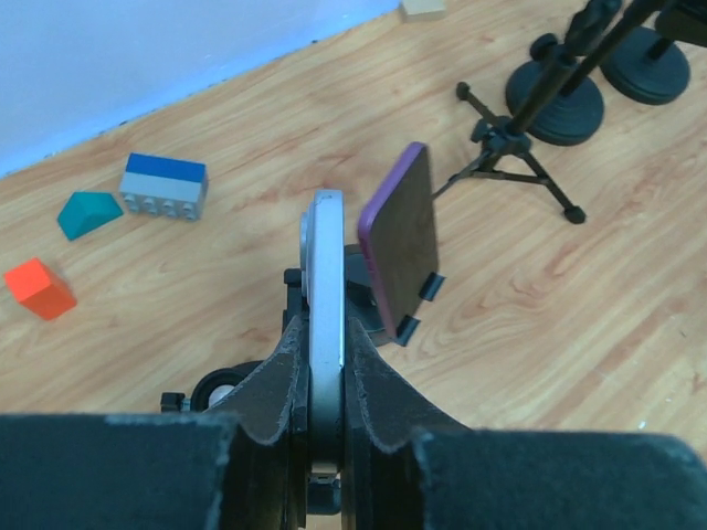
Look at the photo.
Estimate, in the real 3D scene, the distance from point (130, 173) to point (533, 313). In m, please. Approx. 0.37 m
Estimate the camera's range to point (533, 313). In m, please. Approx. 0.44 m
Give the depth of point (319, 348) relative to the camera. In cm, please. Approx. 10 cm
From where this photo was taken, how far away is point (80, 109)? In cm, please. Approx. 41 cm
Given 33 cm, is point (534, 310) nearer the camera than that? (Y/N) N
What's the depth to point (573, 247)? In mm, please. Approx. 479 mm
